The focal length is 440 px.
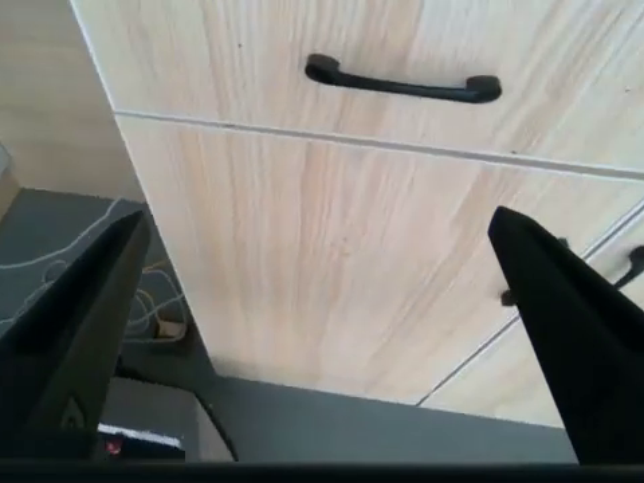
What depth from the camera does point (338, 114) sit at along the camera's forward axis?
1.108ft

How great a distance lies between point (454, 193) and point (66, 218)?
117.7cm

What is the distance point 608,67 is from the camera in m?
0.298

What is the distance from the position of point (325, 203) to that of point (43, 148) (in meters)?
1.031

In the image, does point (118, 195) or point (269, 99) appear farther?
point (118, 195)

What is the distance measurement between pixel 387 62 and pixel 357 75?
0.071ft

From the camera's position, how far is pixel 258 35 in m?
0.282

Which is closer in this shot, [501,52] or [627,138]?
[501,52]

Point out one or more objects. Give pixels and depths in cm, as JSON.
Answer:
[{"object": "black handle", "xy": [401, 87], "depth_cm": 29.7}]

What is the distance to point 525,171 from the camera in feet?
1.259

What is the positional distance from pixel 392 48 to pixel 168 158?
0.220 m

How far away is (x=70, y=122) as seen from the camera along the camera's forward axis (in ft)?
3.388

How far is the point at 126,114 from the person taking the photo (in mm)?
348

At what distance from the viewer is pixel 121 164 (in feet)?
3.781

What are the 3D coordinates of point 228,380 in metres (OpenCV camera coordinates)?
(-0.230, 0.339, 1.050)

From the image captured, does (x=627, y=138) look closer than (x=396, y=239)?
Yes

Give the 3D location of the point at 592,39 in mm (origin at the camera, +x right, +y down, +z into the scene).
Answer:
(166, -125, 281)

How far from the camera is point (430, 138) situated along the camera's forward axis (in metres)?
0.355
